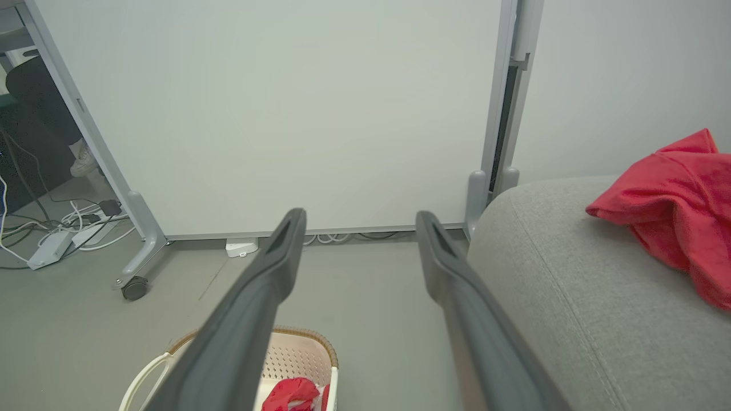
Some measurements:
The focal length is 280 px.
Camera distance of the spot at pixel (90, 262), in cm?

90.1 cm.

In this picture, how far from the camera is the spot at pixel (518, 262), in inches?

13.2 in.

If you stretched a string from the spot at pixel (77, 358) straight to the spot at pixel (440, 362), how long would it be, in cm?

82.3 cm.

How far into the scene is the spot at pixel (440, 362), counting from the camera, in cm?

54.9 cm.

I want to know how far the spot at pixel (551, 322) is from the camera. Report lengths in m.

0.259 m.

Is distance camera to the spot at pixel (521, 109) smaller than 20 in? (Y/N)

N.

